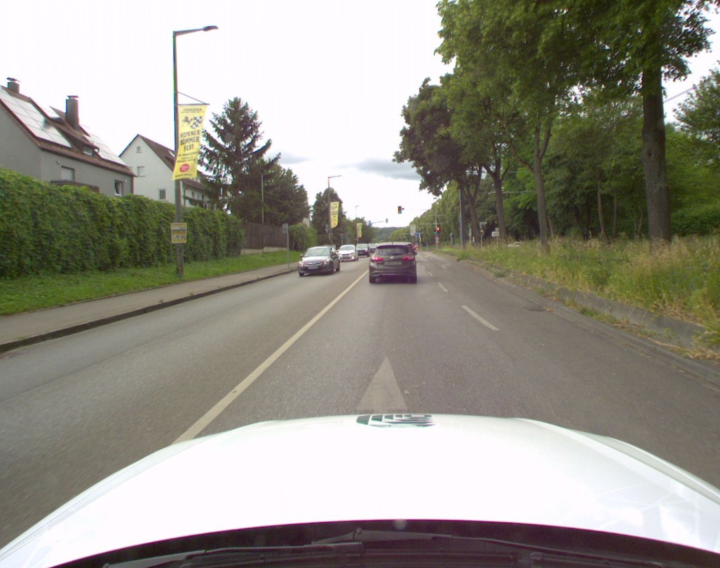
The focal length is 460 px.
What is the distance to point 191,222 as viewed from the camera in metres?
25.7

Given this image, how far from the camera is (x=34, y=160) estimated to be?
30.1 m

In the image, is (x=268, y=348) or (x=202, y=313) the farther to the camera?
(x=202, y=313)

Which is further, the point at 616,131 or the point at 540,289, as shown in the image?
the point at 616,131

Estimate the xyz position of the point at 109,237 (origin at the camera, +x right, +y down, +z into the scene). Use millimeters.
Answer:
(-9604, -1819, 18362)

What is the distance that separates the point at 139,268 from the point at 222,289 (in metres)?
4.84

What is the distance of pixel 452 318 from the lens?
892cm

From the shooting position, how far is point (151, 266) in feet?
69.1

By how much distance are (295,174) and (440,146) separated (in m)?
37.3

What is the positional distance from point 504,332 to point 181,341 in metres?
5.47

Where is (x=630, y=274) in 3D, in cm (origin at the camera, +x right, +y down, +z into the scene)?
(467, -16, 772)

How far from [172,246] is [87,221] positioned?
598 centimetres

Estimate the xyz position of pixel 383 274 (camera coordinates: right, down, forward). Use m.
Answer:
(0.85, -0.37, 16.35)

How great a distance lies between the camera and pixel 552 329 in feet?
25.1

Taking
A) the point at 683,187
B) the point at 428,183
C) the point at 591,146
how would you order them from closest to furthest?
the point at 428,183 → the point at 683,187 → the point at 591,146

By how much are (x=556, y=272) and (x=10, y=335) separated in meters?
11.4

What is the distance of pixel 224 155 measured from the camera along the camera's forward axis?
4312 cm

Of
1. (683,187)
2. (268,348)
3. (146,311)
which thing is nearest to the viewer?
(268,348)

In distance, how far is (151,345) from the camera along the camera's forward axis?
26.1ft

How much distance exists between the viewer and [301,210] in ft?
187

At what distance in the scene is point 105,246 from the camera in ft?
59.7

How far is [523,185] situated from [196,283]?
47880mm

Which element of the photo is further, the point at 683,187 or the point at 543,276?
the point at 683,187
